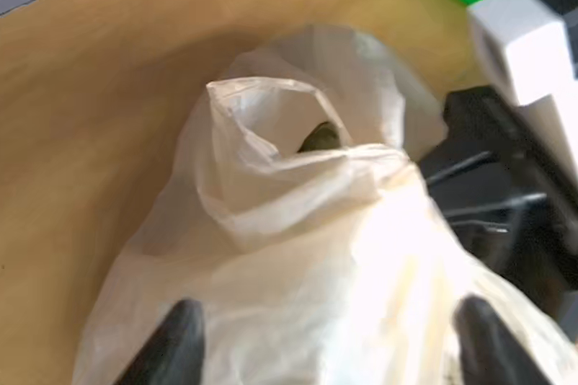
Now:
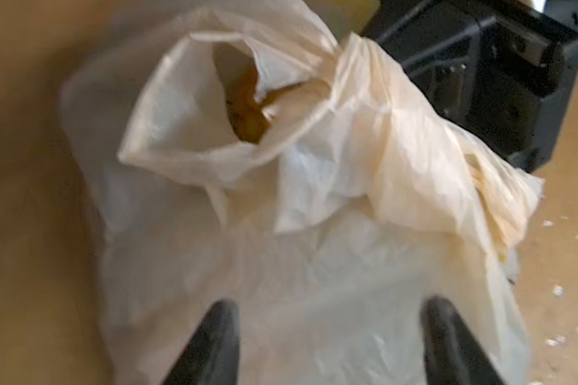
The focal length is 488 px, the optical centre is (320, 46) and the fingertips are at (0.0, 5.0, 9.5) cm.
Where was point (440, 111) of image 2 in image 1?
[476, 255]
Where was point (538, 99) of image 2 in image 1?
[568, 291]
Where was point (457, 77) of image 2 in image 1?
[495, 237]
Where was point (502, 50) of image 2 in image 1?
[548, 224]
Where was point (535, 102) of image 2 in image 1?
[565, 292]
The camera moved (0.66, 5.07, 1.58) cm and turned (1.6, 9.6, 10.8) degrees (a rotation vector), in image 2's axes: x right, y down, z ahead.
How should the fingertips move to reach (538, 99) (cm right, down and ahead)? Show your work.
Same point in image 1: (568, 291)
Lens distortion: small, but non-square pixels can throw off triangulation
Depth by eye ≈ 19.1 cm
Right of the camera ≈ 8.5 cm
Down from the camera ≈ 1.9 cm
Offset = (right, down, depth) - fingertips = (8.5, 1.9, 19.1) - (0.0, 5.0, 9.5) = (8.5, -3.1, 9.6) cm
Is that point where the fingertips would close? no
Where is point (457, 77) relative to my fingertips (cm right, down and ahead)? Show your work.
Same point in image 1: (495, 237)
Lens distortion: small, but non-square pixels can throw off triangulation
Depth by eye ≈ 20.0 cm
Right of the camera = (x - centre x) * depth / focal length = (457 - 320) * 20.0 / 488 = 5.6 cm
Down from the camera = (y - centre y) * depth / focal length = (77 - 46) * 20.0 / 488 = 1.3 cm
Offset = (right, down, depth) - fingertips = (5.6, 1.3, 20.0) - (0.0, 5.0, 9.5) = (5.6, -3.7, 10.5) cm
Is that point where the fingertips would close? no
